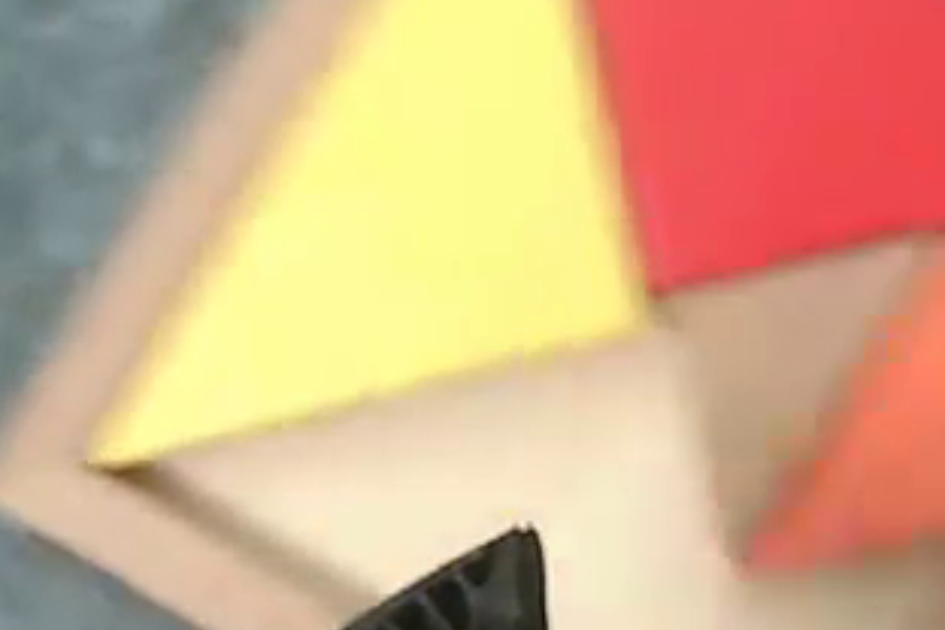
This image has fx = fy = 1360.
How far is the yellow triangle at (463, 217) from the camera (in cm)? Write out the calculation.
Physical size ≈ 4.9 cm
Endpoints: (296, 114), (638, 326)
Size in pixels = √((638 - 296)² + (326 - 114)²) = 402 px
Distance = focal length × physical size / size in pixels = 1360 × 4.9 / 402 = 16.6 cm
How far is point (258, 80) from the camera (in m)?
0.167
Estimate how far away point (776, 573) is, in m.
0.171
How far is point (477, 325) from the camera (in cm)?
16.5
